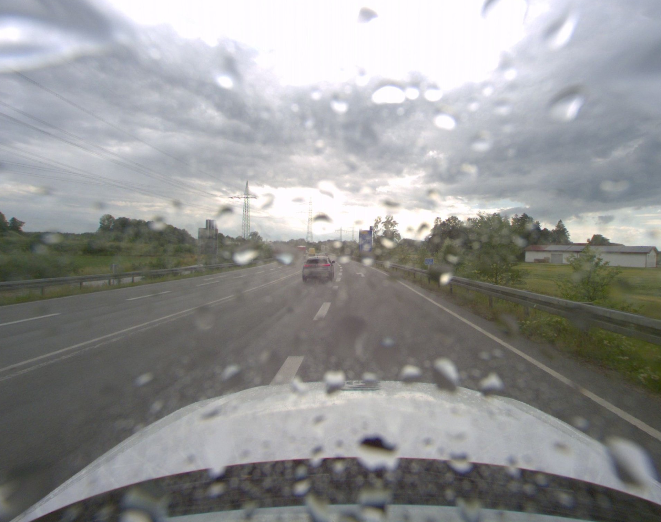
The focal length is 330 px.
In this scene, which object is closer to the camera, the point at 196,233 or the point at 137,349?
the point at 137,349

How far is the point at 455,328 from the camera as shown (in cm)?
685

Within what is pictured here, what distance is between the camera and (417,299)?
11290 mm

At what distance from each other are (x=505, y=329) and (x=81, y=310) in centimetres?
1207

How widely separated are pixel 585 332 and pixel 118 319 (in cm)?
1045

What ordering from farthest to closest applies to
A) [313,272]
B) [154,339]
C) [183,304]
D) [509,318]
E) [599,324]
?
[313,272] > [183,304] > [509,318] > [154,339] > [599,324]

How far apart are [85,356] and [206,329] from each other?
87.9 inches

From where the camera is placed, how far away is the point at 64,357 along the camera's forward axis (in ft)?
18.6

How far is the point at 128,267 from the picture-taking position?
181ft

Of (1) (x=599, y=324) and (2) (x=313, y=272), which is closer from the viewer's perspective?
(1) (x=599, y=324)

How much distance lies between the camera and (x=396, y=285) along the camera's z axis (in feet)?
53.2

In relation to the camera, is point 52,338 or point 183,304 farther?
point 183,304

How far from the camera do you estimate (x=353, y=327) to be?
23.5 feet

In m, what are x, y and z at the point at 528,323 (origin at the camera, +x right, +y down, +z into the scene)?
(3.90, 1.20, 6.35)

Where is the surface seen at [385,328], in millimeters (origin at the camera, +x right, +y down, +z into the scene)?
(1164, 1362, 6887)

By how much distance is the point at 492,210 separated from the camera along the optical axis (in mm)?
23927

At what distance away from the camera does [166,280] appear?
77.2ft

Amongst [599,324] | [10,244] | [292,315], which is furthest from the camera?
[10,244]

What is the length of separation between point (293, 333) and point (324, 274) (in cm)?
1200

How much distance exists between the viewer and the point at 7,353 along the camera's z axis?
5868 millimetres

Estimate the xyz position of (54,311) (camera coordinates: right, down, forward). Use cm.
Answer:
(-837, 150, 1075)

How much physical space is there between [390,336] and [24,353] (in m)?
6.17

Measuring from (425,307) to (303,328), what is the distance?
412cm
